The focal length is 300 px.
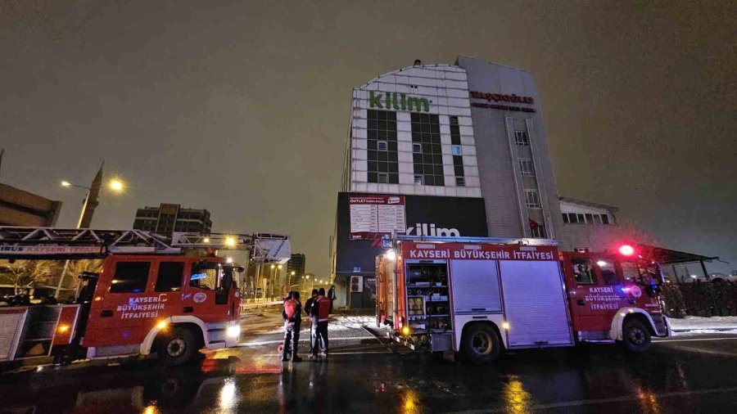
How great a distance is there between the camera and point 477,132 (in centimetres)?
3641

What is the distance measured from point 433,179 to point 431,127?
22.1ft

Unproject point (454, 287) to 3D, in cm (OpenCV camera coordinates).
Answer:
(231, 218, 813)

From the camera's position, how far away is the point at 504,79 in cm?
3956

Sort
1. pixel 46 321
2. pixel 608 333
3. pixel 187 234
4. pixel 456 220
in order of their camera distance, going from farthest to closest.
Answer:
pixel 456 220 → pixel 187 234 → pixel 608 333 → pixel 46 321

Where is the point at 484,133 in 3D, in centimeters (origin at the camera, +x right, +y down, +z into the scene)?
(1399, -885, 3641)

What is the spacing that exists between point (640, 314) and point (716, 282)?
51.6ft

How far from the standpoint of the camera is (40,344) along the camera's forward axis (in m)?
7.03

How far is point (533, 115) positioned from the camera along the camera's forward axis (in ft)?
125

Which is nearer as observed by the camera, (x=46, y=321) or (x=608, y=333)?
(x=46, y=321)

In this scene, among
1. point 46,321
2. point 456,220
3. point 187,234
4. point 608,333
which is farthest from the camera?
point 456,220

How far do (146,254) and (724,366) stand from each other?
14.9 metres

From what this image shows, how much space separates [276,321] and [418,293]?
14.1 meters

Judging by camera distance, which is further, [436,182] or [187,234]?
[436,182]

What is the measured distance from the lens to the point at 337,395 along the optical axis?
17.9 feet

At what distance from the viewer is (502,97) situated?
38.3 metres

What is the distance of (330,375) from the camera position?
6773mm

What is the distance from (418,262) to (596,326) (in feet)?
18.1

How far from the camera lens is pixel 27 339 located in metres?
6.94

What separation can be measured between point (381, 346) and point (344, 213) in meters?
20.4

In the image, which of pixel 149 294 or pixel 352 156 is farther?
pixel 352 156

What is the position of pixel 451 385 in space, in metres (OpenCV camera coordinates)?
(1.64, 3.52, 5.94)

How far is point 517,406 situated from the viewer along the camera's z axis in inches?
194
